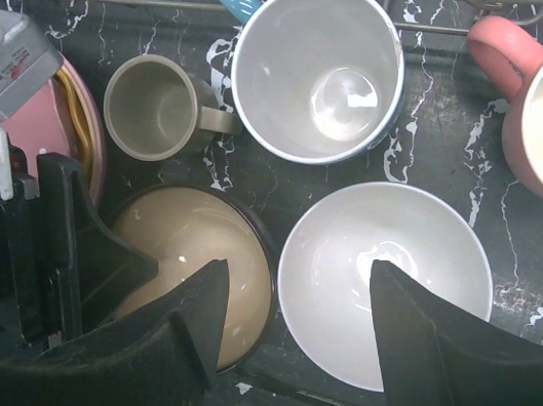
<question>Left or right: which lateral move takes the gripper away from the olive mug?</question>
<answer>right</answer>
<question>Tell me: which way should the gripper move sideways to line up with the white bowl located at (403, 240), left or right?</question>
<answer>right</answer>
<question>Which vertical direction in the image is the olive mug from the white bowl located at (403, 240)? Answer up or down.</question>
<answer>up</answer>
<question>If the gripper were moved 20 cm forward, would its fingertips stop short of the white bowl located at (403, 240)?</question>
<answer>nope</answer>
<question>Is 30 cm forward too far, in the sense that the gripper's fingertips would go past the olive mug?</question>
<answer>yep</answer>
